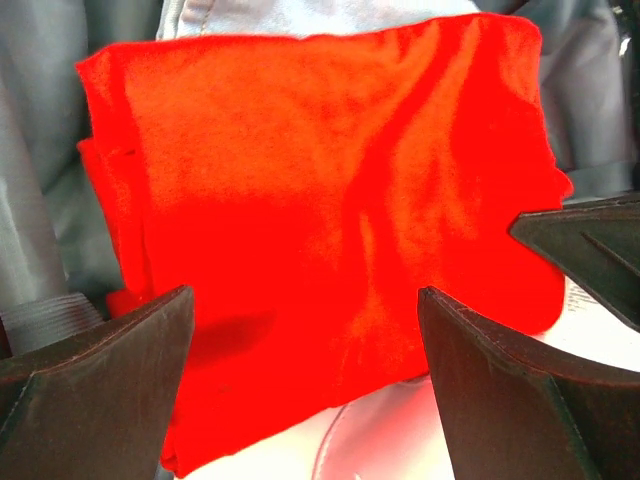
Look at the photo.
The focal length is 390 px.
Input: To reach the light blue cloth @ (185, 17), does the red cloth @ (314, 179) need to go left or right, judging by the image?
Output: left
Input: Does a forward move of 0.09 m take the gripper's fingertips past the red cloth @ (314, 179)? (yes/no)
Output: yes
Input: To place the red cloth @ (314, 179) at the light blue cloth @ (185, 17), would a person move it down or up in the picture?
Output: up
